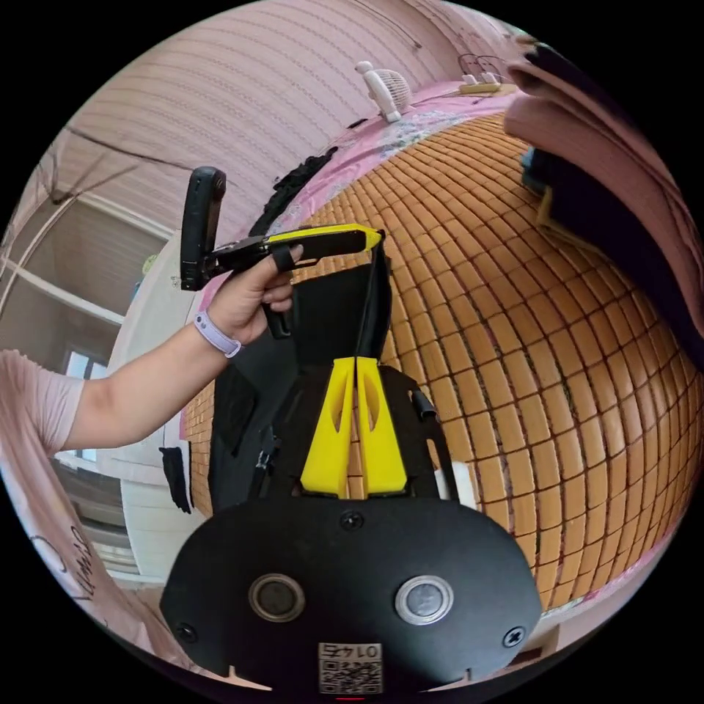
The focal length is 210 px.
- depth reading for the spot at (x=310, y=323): 37.1 cm
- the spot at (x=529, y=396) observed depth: 14.4 cm
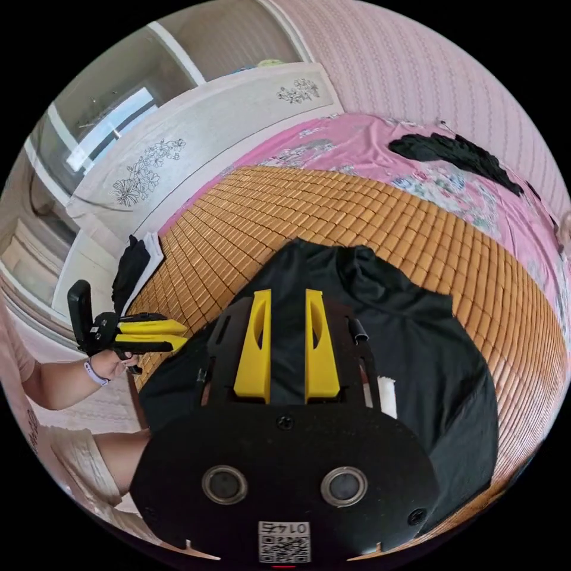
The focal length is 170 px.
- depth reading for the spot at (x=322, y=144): 60.3 cm
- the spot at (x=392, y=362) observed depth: 18.9 cm
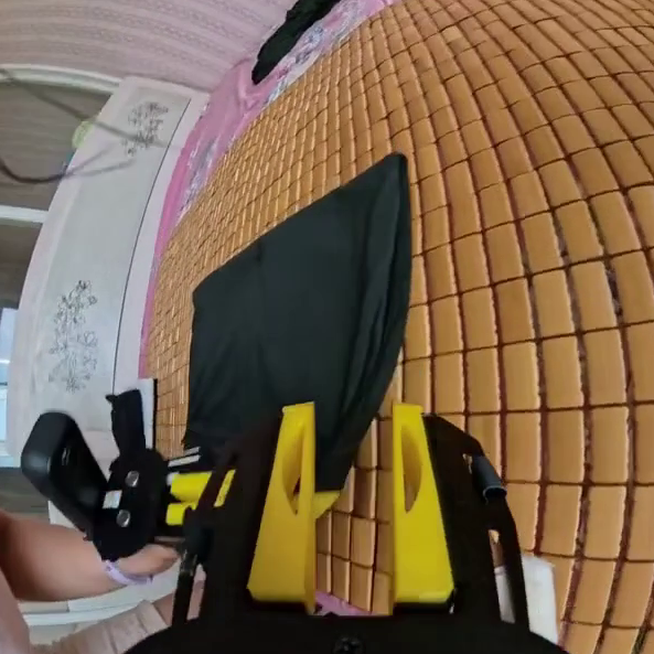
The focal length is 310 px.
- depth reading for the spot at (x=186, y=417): 60.1 cm
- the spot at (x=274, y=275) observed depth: 40.7 cm
